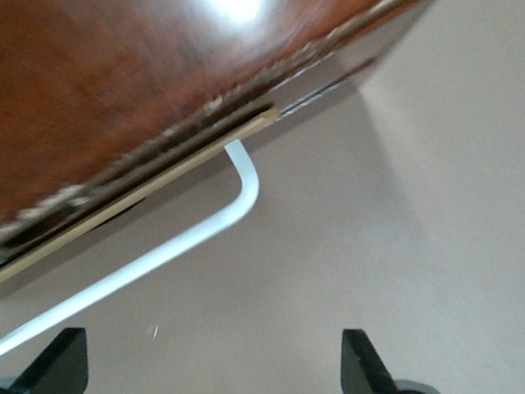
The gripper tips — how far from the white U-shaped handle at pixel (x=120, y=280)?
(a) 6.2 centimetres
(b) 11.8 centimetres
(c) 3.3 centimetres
a
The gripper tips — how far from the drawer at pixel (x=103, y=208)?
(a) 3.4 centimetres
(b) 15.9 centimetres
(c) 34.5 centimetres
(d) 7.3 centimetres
d
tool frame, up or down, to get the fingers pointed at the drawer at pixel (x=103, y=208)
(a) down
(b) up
b
